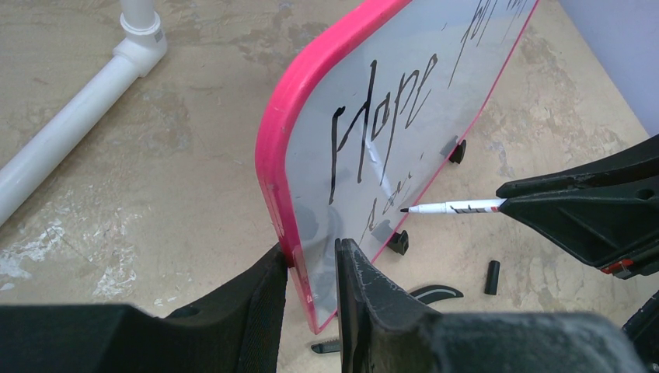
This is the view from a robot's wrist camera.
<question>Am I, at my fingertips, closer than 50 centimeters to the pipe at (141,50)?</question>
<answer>yep</answer>
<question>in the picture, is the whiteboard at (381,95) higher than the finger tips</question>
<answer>Yep.</answer>
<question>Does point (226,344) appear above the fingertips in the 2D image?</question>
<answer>Nope.</answer>
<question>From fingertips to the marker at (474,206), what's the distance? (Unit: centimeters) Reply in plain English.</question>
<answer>I'd put it at 15.7 centimeters.</answer>
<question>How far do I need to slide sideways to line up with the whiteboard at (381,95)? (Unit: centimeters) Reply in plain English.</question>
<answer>From here, 2.4 centimeters to the right.</answer>
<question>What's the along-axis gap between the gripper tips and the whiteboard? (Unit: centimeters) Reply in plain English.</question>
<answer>The whiteboard is 1.7 centimeters ahead.</answer>
